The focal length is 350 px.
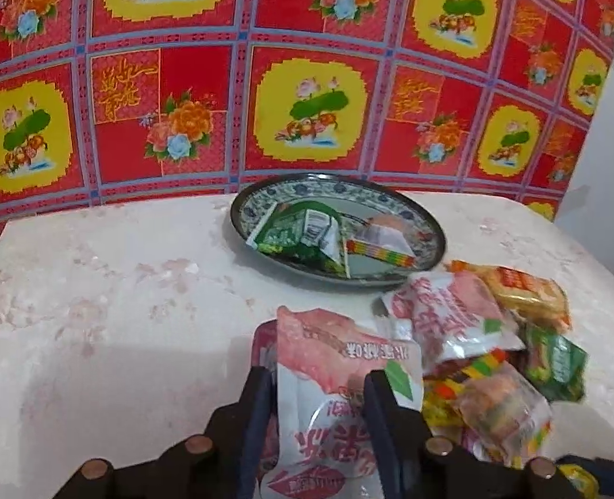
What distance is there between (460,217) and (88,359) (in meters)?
0.36

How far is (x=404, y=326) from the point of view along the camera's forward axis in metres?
0.19

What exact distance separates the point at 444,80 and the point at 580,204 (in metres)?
0.47

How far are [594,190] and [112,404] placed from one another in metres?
0.84

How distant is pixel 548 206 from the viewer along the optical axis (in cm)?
53.4

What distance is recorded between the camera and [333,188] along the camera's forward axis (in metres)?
0.35

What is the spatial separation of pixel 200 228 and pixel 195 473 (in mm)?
236

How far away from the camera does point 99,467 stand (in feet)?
0.19

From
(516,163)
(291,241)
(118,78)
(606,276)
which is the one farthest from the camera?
(516,163)

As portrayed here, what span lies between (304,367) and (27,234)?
0.30 meters

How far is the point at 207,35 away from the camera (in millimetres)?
264

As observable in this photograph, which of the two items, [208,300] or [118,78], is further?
[118,78]

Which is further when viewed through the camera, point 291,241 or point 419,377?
point 291,241

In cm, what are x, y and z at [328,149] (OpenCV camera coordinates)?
(2.2, -10.7, 36.7)

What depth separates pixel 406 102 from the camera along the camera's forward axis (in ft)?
1.17

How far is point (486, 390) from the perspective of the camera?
0.430 ft

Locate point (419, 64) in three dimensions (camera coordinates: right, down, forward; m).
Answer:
(0.120, -0.204, 0.333)

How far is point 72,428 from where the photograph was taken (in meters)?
0.13

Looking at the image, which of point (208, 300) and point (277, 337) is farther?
point (208, 300)

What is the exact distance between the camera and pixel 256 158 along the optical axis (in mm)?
350

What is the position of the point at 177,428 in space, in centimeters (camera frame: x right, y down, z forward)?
(-6.1, 8.1, 13.9)

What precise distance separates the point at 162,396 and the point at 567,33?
0.61m

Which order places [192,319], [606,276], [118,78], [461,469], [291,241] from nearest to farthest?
[461,469]
[192,319]
[291,241]
[118,78]
[606,276]
